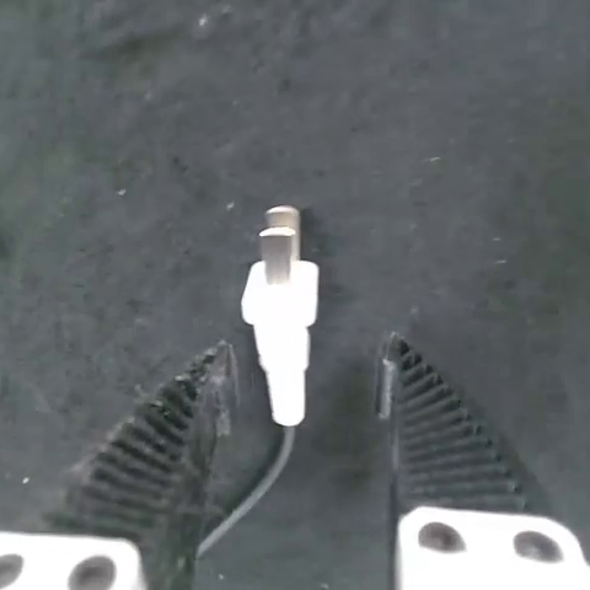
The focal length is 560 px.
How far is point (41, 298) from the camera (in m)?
0.126
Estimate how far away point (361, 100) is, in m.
0.123
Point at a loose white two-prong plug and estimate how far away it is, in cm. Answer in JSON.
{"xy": [278, 307], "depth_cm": 11.8}
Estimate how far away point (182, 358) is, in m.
0.135
